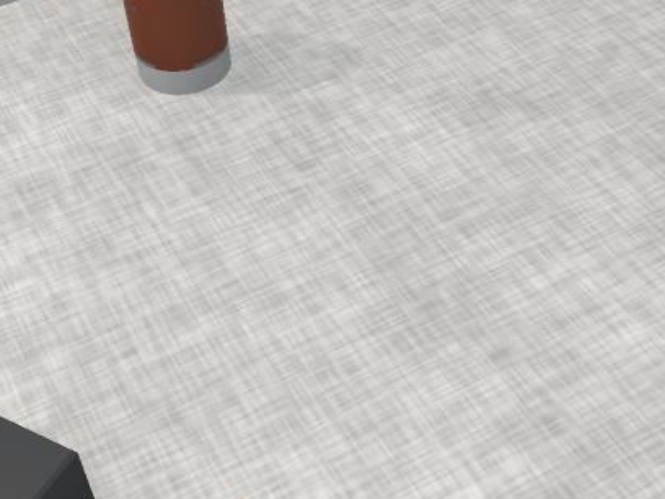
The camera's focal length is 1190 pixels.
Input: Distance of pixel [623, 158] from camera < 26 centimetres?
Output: No.
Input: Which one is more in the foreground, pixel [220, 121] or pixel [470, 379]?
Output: It looks like pixel [470, 379] is nearer.
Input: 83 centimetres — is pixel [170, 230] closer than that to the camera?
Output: Yes.
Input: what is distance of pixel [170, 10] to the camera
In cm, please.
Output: Pixel [170, 10] sits about 57.7 centimetres away.
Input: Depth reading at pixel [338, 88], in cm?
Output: 61.1 centimetres, roughly.
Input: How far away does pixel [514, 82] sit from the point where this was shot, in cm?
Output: It's 60.8 centimetres away.
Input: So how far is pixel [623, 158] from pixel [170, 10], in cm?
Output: Best guess: 22.8 centimetres.
